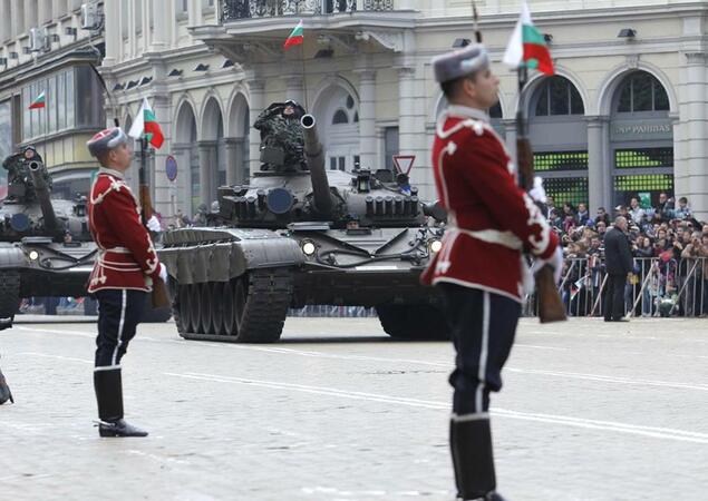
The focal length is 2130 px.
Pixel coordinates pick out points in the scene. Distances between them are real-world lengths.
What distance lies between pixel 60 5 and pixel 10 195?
105ft

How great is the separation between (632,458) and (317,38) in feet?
121

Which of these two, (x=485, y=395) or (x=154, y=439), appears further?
(x=154, y=439)

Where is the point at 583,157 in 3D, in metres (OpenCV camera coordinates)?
(4.77, -1.93, 44.34)

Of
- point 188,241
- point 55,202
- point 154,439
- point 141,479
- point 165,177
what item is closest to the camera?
point 141,479

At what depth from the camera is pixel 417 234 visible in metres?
25.8

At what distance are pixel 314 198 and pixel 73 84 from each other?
1512 inches

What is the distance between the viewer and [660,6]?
42.5m

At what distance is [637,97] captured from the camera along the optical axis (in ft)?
143

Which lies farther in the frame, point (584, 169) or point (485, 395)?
point (584, 169)

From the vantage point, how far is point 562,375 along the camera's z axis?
17.6m

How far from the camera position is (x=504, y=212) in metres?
8.30

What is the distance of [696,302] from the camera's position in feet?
105

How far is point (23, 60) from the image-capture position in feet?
241

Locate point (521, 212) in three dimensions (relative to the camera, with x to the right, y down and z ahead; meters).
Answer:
(0.65, -0.15, 8.29)

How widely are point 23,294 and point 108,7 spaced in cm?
2809

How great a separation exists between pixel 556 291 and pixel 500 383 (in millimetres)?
435

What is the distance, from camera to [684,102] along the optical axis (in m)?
42.2

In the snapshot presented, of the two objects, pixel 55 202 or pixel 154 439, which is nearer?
pixel 154 439

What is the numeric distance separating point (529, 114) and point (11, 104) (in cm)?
3364

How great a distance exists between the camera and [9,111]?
7519 cm

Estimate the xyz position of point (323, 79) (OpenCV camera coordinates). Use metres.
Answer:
(-0.69, -3.90, 48.69)

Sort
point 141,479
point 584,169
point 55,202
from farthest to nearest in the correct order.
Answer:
1. point 584,169
2. point 55,202
3. point 141,479
